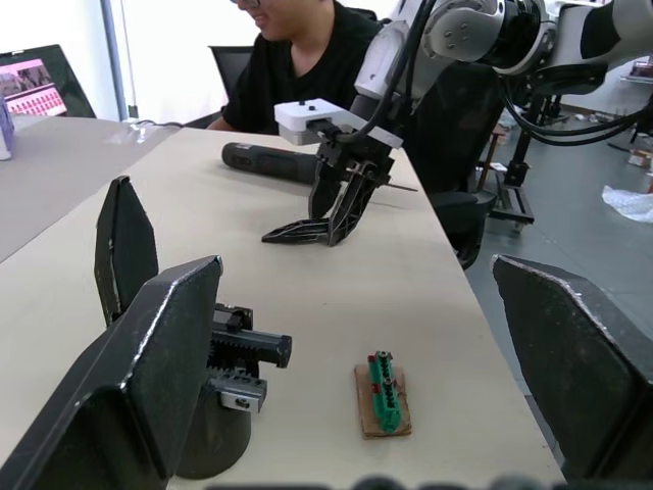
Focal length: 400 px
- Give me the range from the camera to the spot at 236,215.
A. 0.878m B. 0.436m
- B.
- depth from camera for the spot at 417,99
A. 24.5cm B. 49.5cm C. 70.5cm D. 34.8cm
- D.
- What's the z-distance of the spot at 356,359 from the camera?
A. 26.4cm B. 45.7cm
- A.
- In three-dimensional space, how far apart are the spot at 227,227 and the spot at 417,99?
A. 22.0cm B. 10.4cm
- A.
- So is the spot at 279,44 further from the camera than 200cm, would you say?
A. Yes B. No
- B.
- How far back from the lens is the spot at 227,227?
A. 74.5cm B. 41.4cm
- B.
